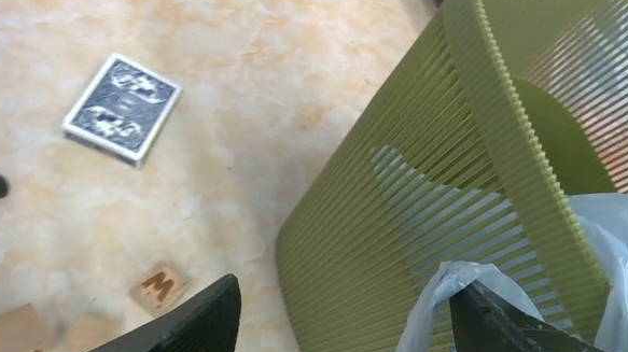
- does the tool need to go right to center on the block seen at (16,333)
Yes or no?
- No
- How far ahead of the fingertips is the block seen at (16,333), measured along the gripper's pointing direction in cm? Answer in a sentence.
- The along-axis distance from the fingertips to the block seen at (16,333) works out to 5.6 centimeters.
